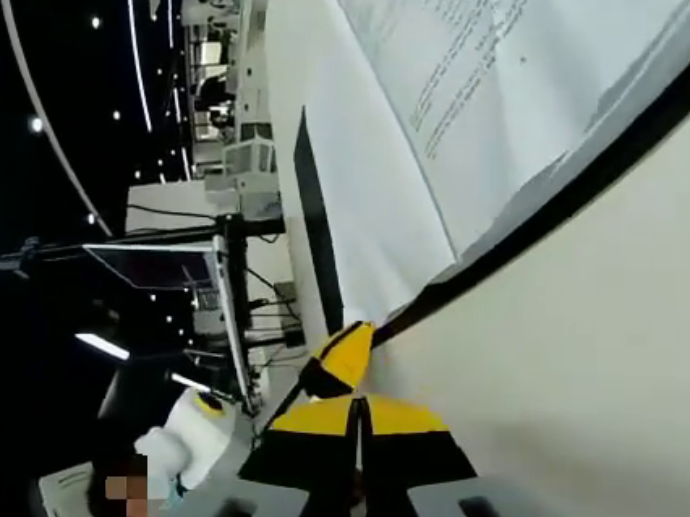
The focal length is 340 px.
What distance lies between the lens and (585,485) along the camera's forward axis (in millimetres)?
83

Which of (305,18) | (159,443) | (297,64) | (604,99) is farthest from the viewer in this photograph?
(297,64)

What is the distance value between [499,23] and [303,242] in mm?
435

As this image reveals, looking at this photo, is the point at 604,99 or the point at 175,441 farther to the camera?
the point at 175,441

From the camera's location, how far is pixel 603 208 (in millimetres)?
80

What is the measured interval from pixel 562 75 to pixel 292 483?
0.122 metres

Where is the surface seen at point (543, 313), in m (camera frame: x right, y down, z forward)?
(0.072, 0.021, 0.109)

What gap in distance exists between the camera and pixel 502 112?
0.097 m

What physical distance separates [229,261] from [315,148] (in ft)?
0.888

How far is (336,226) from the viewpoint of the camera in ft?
1.082

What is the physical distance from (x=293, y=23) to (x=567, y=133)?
21.38 inches

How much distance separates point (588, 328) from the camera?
89mm

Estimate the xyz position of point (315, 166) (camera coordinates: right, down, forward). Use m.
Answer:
(-0.036, -0.109, 0.392)

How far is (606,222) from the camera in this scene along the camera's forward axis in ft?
0.263

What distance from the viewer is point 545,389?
10.9 centimetres

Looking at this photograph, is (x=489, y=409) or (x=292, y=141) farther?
(x=292, y=141)

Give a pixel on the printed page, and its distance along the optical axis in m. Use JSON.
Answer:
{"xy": [549, 0], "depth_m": 0.063}

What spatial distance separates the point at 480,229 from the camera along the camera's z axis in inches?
4.76
